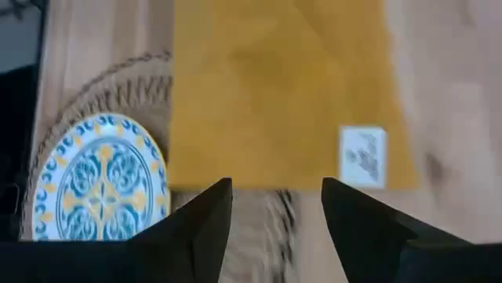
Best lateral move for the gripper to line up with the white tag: right.
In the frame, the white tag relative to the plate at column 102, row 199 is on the right.
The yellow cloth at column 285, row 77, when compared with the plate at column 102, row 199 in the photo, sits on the right.
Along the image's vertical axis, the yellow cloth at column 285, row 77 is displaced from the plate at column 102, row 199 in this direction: up.
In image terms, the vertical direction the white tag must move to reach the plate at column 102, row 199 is down.
